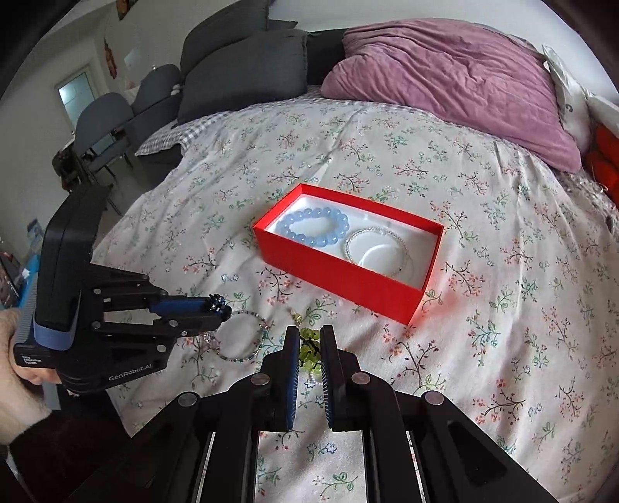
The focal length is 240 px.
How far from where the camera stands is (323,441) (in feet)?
0.520

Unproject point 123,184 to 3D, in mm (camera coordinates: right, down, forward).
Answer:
(-1875, -883, 1730)

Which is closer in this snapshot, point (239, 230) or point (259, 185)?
point (239, 230)

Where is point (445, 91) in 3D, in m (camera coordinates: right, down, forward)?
(0.356, -0.476, 0.415)

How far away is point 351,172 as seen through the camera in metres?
0.362

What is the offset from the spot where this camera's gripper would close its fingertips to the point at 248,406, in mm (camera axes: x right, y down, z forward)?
(-20, 4, -67)

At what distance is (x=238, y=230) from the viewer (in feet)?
1.036

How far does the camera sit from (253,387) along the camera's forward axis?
0.071m

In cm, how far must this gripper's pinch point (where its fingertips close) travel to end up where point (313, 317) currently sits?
10.6

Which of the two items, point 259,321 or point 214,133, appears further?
point 214,133

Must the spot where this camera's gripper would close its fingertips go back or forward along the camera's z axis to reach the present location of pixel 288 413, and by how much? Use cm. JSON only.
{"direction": "back", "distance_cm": 6.3}

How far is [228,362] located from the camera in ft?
0.701

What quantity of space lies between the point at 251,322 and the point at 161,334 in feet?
0.359

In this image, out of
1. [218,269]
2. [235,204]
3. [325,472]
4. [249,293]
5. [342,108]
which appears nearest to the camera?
[325,472]

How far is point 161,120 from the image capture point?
932 millimetres

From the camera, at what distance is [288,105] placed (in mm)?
572

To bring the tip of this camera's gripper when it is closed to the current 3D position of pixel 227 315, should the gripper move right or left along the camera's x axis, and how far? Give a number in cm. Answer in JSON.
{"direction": "left", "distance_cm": 7.8}

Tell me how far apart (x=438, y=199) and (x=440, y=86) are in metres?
0.435

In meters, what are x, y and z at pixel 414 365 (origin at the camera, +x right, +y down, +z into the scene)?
(0.093, 0.084, 0.189)

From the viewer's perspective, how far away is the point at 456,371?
176mm

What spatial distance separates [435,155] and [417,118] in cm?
14.9

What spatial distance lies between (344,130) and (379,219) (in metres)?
0.277

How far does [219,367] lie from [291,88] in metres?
0.897

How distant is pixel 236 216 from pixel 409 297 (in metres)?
0.265

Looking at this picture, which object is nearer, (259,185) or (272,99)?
(259,185)

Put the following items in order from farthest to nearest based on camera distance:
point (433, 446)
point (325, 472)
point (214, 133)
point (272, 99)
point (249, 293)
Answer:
point (272, 99), point (214, 133), point (249, 293), point (325, 472), point (433, 446)

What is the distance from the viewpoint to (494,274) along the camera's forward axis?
0.224 meters
